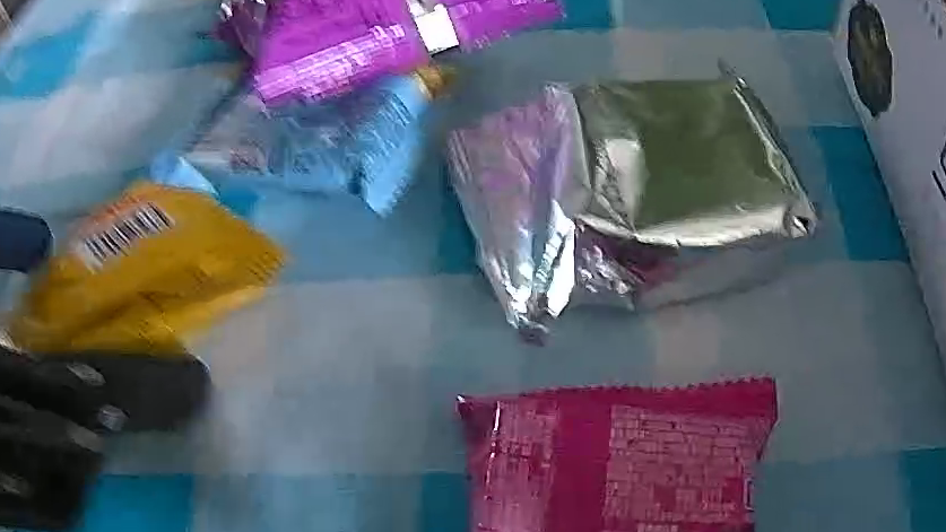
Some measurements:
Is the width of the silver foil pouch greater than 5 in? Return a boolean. False
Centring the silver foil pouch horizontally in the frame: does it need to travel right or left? Left.
